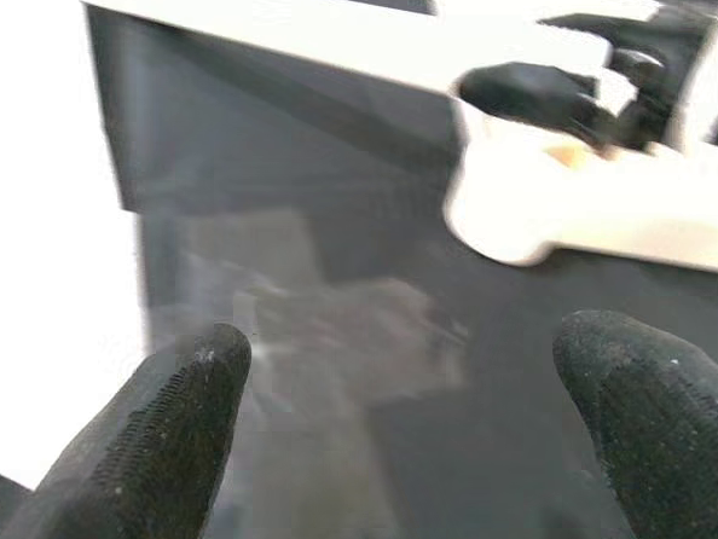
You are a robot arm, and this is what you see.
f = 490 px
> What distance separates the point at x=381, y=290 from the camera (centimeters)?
24
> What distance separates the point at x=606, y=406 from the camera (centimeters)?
8
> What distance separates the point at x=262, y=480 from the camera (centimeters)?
17
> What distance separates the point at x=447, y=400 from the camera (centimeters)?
21
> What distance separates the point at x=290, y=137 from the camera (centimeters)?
29
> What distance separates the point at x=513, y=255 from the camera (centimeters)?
26
